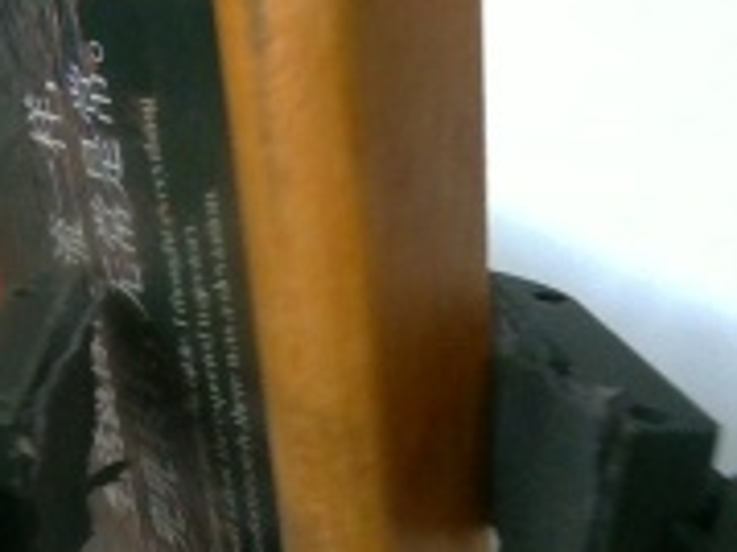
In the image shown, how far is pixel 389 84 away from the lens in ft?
0.223

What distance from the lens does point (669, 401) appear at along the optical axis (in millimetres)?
77

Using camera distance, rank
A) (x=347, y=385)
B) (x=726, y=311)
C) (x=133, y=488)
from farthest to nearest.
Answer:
(x=726, y=311)
(x=133, y=488)
(x=347, y=385)

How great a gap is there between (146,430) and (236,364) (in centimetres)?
1.7

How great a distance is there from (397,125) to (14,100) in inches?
1.79

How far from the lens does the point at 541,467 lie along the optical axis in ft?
0.269

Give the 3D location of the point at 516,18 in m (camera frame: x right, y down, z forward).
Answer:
(0.046, -0.084, 0.311)

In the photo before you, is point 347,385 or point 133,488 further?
point 133,488

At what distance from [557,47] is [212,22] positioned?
0.235 metres

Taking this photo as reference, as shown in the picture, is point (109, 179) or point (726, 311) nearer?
point (109, 179)

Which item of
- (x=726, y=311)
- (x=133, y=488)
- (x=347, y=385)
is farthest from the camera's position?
(x=726, y=311)

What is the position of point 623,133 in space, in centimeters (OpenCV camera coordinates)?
(6.6, -3.8, 26.1)

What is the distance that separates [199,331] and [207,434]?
0.011 metres

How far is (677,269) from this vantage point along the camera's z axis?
0.740ft

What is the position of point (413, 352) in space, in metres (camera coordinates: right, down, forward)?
(0.003, 0.006, 0.075)

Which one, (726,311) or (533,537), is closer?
(533,537)

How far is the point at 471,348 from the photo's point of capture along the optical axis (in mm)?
84

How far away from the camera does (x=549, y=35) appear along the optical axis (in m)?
0.299

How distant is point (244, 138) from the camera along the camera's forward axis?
0.220ft

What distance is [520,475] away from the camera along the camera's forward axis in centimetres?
8.5

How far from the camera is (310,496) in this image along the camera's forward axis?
74mm

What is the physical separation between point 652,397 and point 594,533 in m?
0.012
